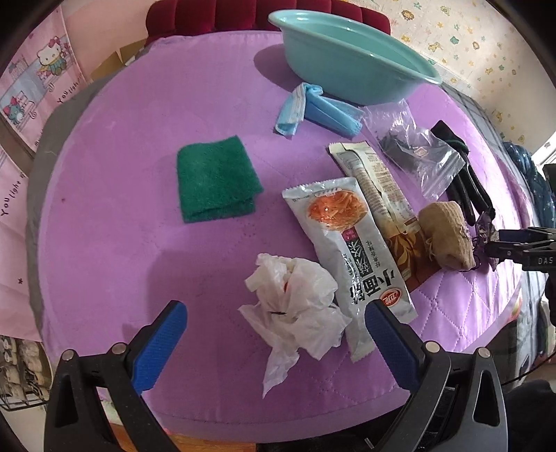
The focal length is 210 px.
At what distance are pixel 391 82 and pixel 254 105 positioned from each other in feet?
0.541

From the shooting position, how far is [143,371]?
0.198 feet

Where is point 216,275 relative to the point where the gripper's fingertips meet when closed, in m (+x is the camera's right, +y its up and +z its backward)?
(-0.041, 0.009, -0.019)

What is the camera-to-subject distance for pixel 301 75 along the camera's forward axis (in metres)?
0.229

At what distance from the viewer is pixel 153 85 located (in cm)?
21.4

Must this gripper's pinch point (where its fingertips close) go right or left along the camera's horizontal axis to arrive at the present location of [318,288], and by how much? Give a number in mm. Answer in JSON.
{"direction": "right", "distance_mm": 25}

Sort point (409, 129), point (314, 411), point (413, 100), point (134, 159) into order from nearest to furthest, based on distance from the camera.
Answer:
point (314, 411), point (134, 159), point (409, 129), point (413, 100)

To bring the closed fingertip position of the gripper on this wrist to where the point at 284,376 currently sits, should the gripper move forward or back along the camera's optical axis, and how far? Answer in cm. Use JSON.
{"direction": "back", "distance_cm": 2.0}

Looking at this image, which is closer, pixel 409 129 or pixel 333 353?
pixel 333 353

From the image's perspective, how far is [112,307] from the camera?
0.422 ft

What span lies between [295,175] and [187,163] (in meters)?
0.097

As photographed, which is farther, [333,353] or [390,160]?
[390,160]

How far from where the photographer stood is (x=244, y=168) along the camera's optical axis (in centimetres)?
17.2

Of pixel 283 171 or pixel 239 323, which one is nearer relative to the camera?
pixel 239 323

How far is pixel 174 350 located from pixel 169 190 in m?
0.130

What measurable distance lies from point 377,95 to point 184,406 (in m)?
0.373

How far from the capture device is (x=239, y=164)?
0.566 feet

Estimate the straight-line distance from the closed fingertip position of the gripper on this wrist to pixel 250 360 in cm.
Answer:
5.2

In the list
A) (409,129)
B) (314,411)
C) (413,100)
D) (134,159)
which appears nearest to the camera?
(314,411)

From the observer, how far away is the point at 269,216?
17.0 cm

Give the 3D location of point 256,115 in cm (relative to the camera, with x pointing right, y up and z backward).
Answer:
(-1.9, 13.8, -20.7)

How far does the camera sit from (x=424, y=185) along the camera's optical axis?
0.187 m

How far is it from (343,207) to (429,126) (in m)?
0.276

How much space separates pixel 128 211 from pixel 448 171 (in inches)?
13.44

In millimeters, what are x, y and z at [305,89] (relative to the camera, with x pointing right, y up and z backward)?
(32, 157, -180)

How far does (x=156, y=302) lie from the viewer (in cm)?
13.6

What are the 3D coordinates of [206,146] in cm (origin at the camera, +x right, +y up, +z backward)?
(-6.2, 8.6, -17.6)
